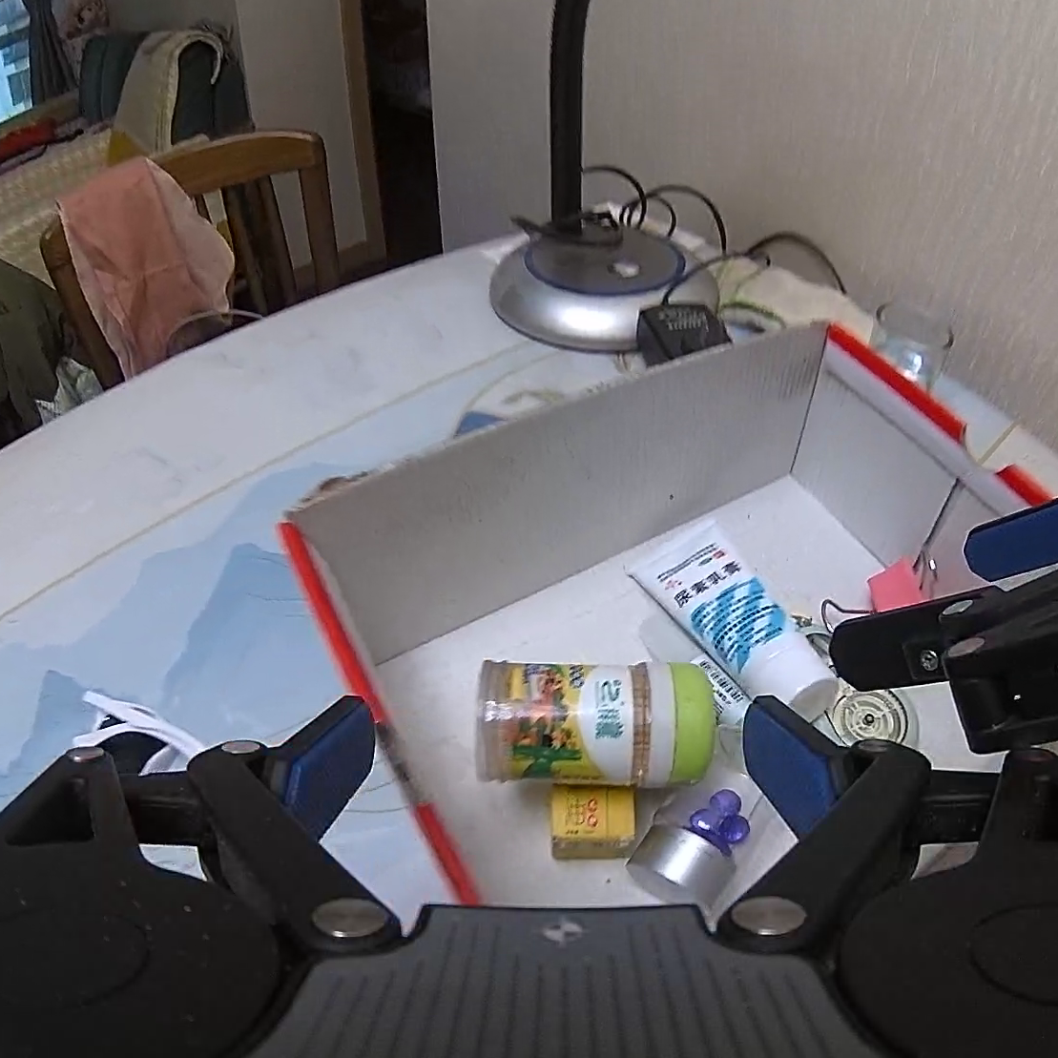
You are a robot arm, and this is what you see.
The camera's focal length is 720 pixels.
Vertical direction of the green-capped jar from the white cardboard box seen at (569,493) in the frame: down
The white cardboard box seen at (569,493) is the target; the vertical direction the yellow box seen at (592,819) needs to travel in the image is up.
